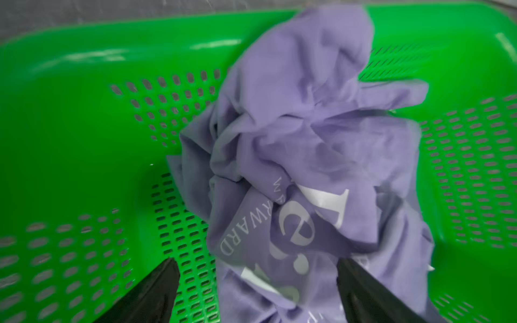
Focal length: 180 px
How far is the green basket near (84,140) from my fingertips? 11.2 centimeters
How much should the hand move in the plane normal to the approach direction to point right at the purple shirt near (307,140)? right: 3.7 centimeters and up: 4.2 centimeters
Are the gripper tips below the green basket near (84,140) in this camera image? yes
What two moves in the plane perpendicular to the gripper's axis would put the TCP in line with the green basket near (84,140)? left: 9.4 centimeters and up: 5.4 centimeters
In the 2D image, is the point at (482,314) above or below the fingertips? below
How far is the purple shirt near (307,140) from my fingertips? 8.5 centimeters
